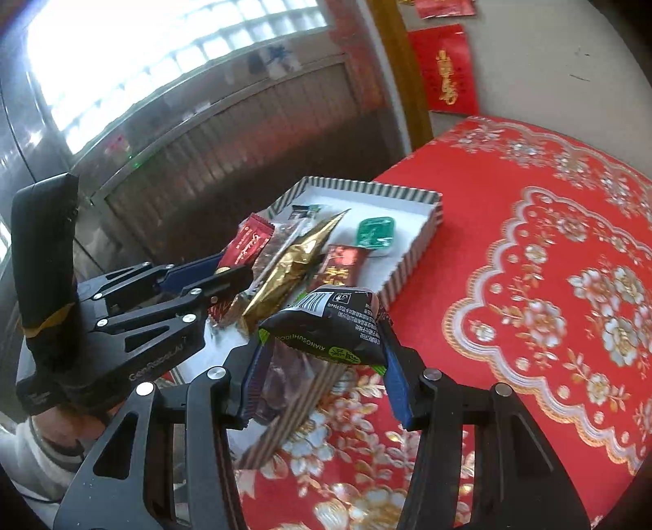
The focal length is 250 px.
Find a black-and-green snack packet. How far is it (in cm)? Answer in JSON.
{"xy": [331, 324], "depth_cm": 9.8}
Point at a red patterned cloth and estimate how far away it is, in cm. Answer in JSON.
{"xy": [528, 291], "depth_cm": 17.4}
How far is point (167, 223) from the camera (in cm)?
41.5
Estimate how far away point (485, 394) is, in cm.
6.5
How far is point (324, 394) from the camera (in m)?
0.19
